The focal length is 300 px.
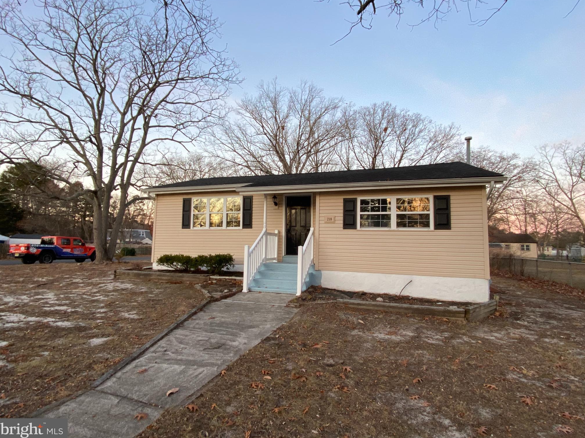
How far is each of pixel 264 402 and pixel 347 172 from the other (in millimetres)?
8930

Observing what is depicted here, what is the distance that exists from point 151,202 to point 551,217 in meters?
42.2

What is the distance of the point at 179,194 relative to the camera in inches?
434

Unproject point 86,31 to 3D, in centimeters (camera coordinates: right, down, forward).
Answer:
(-1084, -990, 1588)

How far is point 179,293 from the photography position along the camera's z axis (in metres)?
7.63

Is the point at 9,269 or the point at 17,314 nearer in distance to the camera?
the point at 17,314

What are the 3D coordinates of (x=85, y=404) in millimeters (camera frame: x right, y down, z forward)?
(-1864, 1679, 2722)

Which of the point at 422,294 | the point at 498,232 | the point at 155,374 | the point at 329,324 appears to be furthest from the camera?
the point at 498,232

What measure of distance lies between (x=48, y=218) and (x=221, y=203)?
37.4 meters

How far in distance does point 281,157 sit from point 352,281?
19.0 metres

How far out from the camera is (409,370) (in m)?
3.63

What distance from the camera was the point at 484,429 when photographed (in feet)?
8.18

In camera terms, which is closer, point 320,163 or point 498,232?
point 320,163

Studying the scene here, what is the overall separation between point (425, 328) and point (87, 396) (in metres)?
4.94

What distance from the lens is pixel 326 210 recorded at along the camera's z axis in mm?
8632

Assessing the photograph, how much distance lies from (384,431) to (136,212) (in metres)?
44.3

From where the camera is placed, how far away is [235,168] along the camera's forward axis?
26257mm

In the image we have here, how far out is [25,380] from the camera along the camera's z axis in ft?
10.2

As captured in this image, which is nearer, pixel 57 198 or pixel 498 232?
pixel 57 198

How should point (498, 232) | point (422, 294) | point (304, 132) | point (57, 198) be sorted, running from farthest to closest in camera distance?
point (498, 232) → point (304, 132) → point (57, 198) → point (422, 294)

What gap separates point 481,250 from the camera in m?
7.27

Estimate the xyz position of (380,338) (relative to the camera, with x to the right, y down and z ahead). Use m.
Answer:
(1.39, 1.87, 4.74)

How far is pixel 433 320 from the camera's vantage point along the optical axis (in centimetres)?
580
